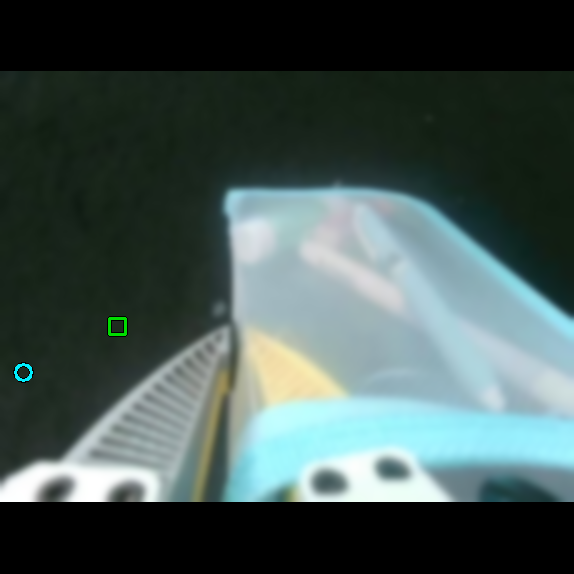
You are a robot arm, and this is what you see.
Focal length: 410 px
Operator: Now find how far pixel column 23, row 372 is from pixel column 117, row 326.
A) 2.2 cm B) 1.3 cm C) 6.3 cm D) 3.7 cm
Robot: C)
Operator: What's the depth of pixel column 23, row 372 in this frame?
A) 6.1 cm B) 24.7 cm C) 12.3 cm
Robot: B)
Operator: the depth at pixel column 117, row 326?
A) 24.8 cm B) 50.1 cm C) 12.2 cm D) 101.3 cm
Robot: A)
